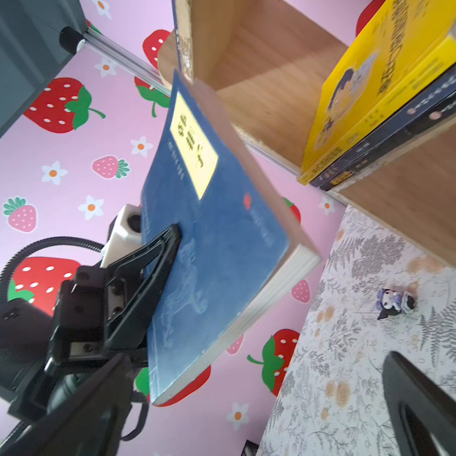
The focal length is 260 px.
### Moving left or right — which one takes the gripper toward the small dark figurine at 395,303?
Right

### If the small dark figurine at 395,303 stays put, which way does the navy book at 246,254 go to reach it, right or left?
Right

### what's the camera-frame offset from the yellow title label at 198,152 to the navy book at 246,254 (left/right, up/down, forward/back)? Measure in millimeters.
Right by 35 millimetres, down by 57 millimetres, back by 58 millimetres

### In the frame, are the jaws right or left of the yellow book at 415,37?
Left

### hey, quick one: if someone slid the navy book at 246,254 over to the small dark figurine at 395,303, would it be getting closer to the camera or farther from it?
Farther

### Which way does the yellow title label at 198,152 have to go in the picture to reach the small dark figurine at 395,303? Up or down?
Down

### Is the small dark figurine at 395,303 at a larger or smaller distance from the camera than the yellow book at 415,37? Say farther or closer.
Farther

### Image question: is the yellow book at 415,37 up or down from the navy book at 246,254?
Up

